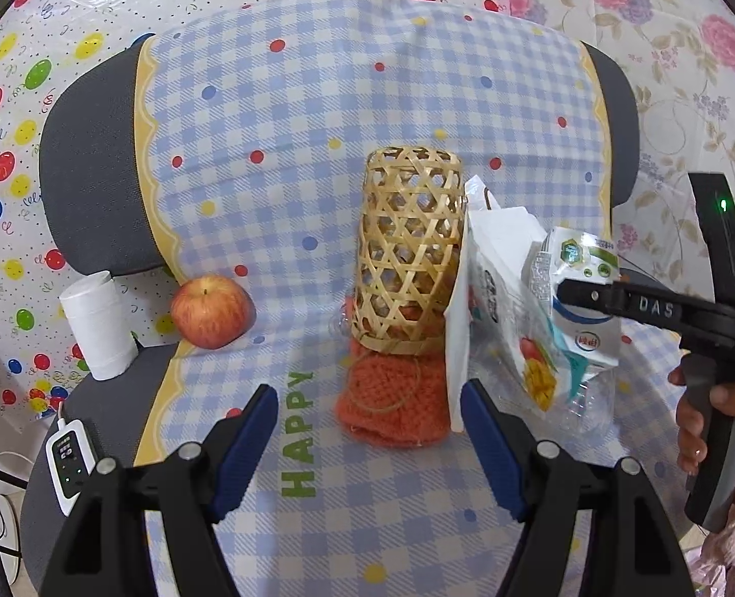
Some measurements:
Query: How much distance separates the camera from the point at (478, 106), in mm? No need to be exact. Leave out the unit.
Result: 277
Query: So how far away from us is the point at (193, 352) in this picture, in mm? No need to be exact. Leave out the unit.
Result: 295
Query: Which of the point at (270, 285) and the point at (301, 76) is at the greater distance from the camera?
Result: point at (270, 285)
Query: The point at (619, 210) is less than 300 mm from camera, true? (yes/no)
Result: no
